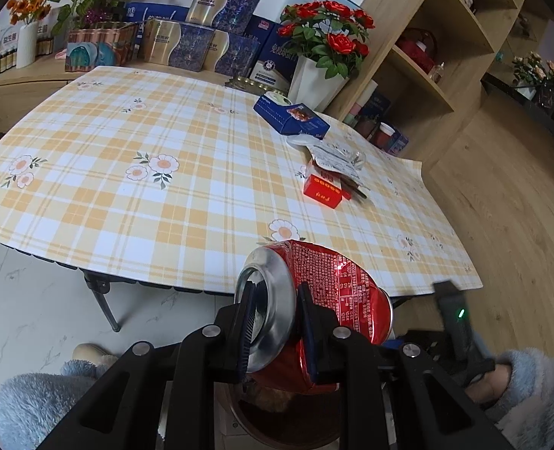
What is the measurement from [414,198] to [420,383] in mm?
702

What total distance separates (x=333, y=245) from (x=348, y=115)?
60.7 cm

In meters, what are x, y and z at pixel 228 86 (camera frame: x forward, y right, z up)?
(0.619, -0.147, 0.427)

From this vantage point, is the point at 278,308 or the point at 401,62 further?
the point at 401,62

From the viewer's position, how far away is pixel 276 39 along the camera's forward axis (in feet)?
2.180

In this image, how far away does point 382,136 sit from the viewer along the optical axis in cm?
80.2

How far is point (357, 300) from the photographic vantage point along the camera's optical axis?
0.142 metres

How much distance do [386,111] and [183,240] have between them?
118.8 centimetres

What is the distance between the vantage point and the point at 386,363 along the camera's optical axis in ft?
0.205

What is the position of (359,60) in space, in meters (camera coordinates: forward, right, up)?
(0.550, 0.252, 0.499)

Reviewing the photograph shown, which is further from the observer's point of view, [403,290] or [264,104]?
[264,104]

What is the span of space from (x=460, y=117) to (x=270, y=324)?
106.9 centimetres

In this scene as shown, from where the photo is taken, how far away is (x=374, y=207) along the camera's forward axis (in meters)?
0.436

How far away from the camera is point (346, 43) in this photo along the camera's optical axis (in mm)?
456

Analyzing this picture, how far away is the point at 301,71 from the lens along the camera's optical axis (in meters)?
0.608

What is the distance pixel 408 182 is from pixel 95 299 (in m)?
1.064

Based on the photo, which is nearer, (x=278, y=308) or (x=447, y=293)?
(x=278, y=308)

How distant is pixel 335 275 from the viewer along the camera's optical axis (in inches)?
6.06

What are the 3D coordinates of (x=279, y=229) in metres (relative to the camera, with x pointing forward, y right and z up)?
(0.278, 0.003, -0.005)

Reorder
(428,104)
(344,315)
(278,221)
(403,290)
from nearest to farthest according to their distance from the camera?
1. (344,315)
2. (278,221)
3. (403,290)
4. (428,104)

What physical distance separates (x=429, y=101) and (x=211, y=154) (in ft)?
3.261

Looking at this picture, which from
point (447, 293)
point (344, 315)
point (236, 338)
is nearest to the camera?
point (236, 338)

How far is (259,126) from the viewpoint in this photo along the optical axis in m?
0.443
